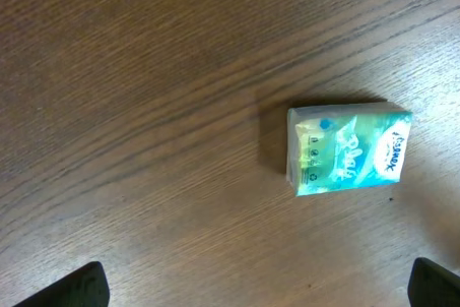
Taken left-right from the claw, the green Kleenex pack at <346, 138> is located 5.2 cm right.
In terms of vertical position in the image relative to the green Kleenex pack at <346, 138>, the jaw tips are further down.
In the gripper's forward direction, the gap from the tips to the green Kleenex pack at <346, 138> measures 11.3 cm.
